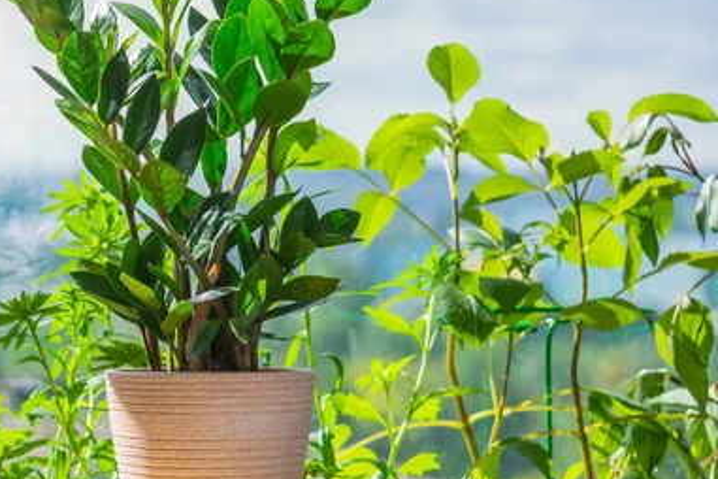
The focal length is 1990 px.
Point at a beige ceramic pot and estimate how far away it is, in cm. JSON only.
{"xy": [210, 451], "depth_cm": 158.0}
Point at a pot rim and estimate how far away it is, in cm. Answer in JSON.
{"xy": [208, 374], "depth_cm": 158.5}
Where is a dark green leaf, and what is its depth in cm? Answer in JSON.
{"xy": [688, 344], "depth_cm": 178.0}
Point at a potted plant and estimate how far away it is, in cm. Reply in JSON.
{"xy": [213, 181], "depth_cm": 167.3}
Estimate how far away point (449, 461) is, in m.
2.07
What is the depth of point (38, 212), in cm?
213.2
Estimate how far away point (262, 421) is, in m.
1.59
